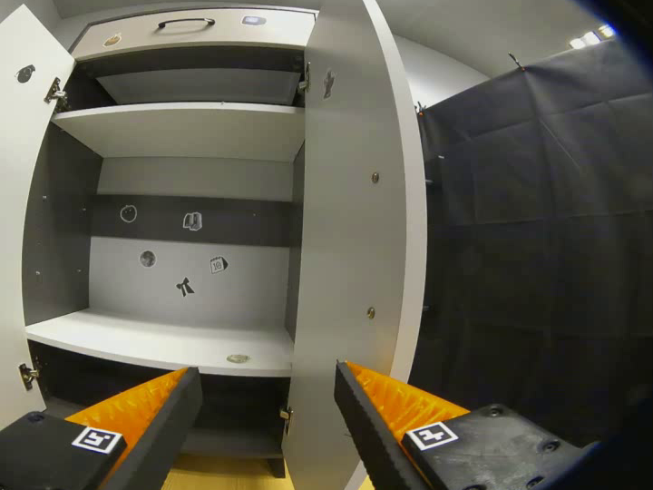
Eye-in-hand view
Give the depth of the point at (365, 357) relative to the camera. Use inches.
Close to 7.1 in.
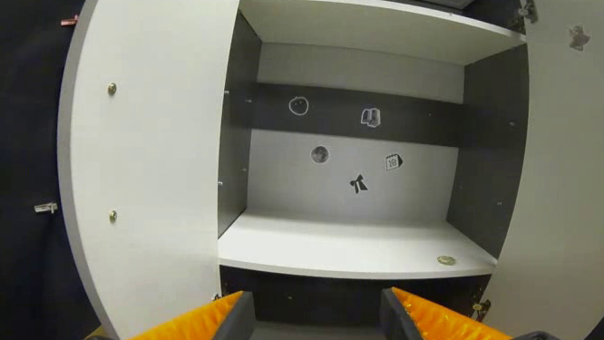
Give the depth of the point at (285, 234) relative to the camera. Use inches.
Close to 21.4 in.
